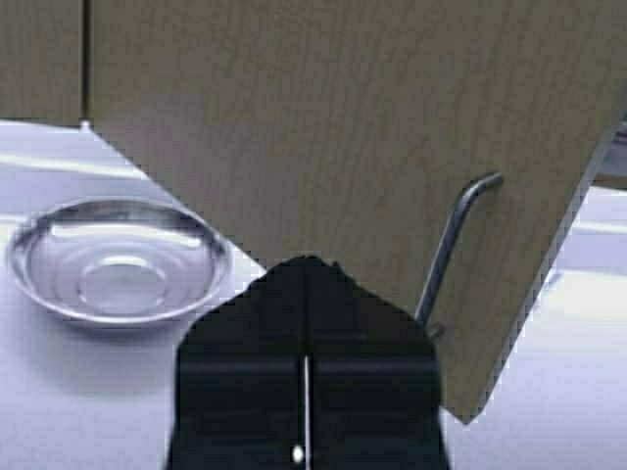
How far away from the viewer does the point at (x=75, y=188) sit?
35.8 inches

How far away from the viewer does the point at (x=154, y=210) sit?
36.8 inches

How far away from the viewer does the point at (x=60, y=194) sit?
35.7 inches

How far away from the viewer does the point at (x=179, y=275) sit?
35.8 inches

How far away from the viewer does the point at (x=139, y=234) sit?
36.3 inches

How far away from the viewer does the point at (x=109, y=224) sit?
36.0 inches

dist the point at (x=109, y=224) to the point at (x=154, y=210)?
2.6 inches

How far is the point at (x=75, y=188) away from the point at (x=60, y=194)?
0.9 inches

